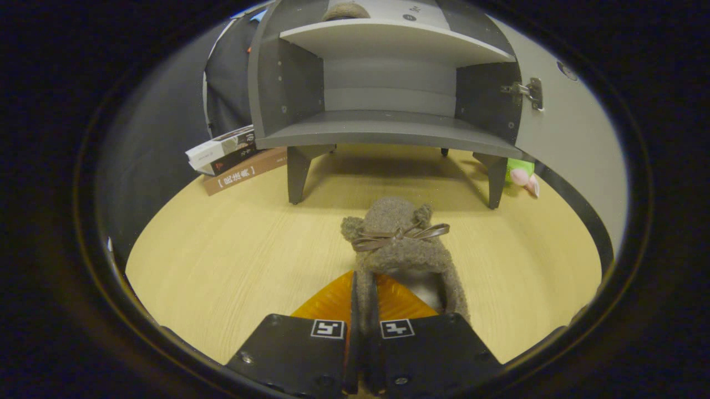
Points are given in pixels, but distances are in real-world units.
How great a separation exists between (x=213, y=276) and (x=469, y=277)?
0.317 metres

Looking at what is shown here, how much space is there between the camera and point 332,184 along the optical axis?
1.097 feet

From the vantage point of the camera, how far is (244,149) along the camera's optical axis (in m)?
0.362

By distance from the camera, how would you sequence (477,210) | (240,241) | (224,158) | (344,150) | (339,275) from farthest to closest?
(344,150) > (224,158) > (477,210) > (240,241) > (339,275)

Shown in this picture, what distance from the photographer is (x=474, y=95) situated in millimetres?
251

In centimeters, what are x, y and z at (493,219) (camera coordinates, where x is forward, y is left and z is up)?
(24.4, -22.1, -2.4)

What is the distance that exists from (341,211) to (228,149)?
1.065ft

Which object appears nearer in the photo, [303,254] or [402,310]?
[402,310]

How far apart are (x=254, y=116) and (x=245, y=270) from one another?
21.9cm

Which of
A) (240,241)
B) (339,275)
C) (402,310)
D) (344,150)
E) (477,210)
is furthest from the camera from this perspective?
(344,150)

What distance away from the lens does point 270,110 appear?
18.7cm

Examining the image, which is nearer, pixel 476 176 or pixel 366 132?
pixel 366 132

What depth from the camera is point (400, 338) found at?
5.6 cm

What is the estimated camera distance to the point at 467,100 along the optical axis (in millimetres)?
287

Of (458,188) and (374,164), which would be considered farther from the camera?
(374,164)

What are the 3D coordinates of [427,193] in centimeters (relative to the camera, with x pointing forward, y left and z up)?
(30.8, -12.0, 2.7)

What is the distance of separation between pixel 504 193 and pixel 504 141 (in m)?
0.166

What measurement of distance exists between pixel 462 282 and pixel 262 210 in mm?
313

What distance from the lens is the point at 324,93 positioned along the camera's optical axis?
1.227ft

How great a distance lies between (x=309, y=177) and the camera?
362mm

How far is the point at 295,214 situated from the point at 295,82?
260 millimetres

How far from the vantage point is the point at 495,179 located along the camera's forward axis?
0.241 metres

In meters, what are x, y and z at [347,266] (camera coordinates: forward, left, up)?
(0.190, 0.014, -0.075)
